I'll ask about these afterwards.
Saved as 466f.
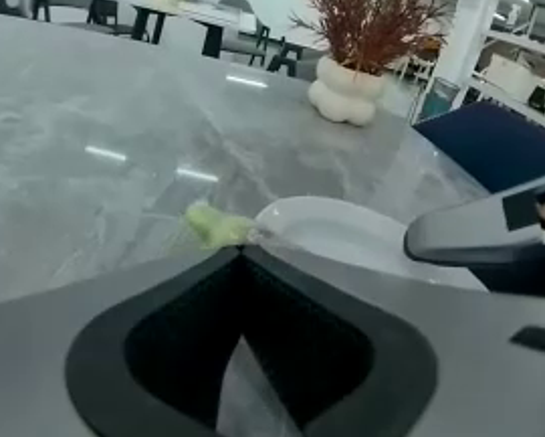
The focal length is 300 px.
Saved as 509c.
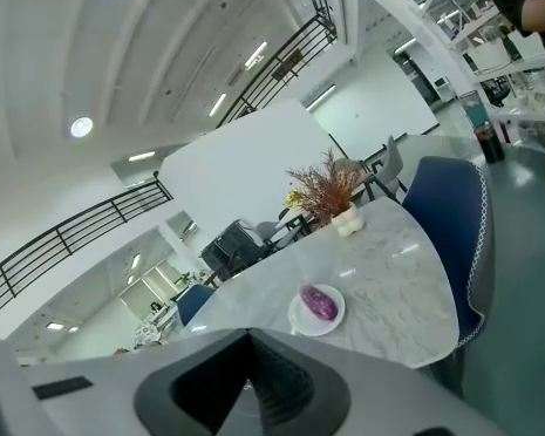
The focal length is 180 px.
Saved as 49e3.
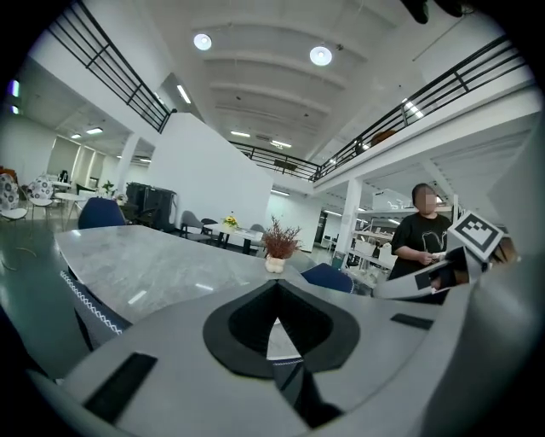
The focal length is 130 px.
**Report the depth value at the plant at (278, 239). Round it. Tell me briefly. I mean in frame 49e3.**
66 centimetres from the camera.

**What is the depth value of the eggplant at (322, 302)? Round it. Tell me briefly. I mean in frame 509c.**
Roughly 33 centimetres from the viewpoint.

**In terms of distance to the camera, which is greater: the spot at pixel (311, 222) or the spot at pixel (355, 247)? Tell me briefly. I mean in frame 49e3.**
I think the spot at pixel (311, 222).

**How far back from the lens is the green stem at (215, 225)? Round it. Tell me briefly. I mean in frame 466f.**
About 21 centimetres.

